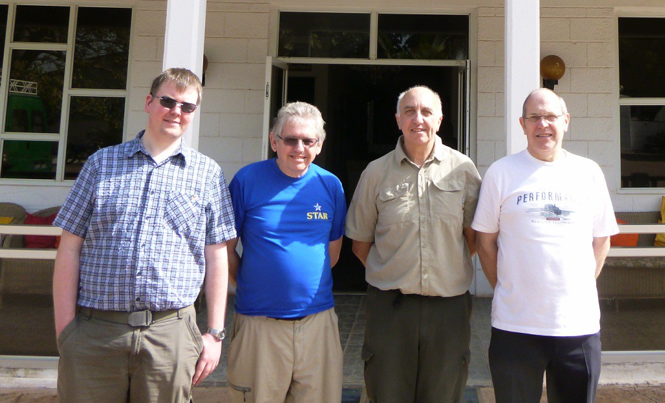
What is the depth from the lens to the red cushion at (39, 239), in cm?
452.0
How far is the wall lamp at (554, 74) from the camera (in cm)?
490.2
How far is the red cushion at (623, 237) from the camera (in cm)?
475.8
